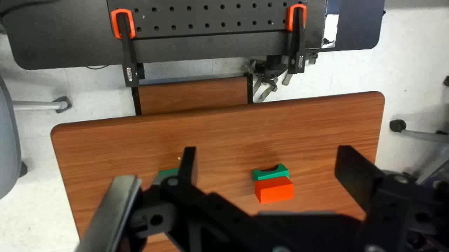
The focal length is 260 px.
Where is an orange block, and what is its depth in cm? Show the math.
Location: (275, 189)
Edges: (255, 193), (293, 186)
Apparent size = √((293 - 255)² + (193 - 186)²) = 39 px
Physical size ≈ 6.7 cm
Depth = focal length × physical size / apparent size = 260 × 6.7 / 39 = 44.7 cm
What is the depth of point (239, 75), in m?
1.170
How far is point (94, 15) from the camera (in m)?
0.366
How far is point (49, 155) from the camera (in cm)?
111.6
